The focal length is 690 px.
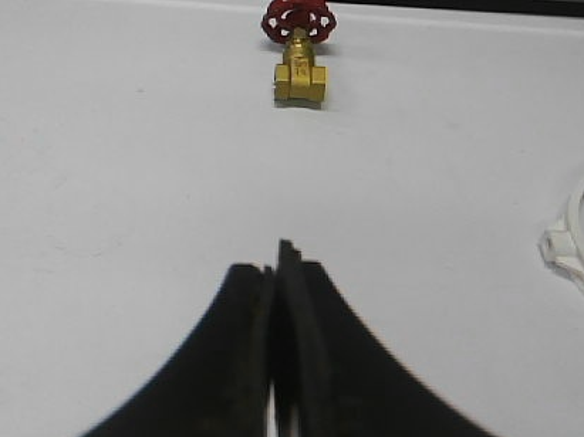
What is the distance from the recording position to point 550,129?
1.565ft

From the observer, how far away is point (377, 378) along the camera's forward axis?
0.085 meters

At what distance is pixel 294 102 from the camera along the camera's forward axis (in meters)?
0.469

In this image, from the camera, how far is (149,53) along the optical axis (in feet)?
1.590

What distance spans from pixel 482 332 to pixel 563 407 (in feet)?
0.164

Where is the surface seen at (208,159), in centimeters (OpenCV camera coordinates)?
(-5.2, -3.7, 43.0)

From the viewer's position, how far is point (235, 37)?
1.657 feet

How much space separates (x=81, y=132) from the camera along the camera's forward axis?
432 mm

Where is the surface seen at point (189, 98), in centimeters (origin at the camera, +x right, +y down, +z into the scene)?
(-6.9, -8.1, 46.1)

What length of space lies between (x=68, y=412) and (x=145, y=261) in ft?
0.282

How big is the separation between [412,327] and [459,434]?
1.006 feet

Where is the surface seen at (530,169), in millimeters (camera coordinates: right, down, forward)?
(153, -32, 453)

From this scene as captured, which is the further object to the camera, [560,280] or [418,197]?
[418,197]

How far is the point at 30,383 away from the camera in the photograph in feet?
1.096

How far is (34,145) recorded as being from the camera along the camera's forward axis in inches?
16.61

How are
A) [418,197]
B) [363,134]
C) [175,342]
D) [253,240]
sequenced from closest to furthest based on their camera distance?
[175,342], [253,240], [418,197], [363,134]

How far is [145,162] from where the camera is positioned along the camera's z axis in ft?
1.388

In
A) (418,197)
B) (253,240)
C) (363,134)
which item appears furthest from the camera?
(363,134)

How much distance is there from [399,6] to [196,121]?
0.213 m

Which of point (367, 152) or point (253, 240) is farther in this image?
point (367, 152)

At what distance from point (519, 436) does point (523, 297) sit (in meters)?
0.079

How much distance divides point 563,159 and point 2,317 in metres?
0.351

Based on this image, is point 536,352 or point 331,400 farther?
point 536,352
